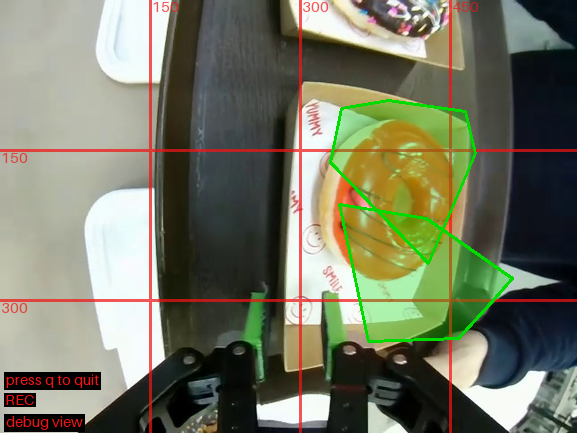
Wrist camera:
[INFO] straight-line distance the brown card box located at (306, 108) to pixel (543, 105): 15.4 in
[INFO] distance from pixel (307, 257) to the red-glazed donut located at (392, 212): 2.1 in
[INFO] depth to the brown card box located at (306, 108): 6.4 in
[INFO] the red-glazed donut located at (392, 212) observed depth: 6.5 in
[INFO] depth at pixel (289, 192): 6.5 in
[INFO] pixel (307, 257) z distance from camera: 7.1 in
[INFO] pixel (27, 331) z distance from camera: 11.7 in
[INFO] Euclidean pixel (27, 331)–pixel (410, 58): 19.1 in
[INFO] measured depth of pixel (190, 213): 6.2 in
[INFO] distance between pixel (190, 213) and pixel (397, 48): 6.2 in
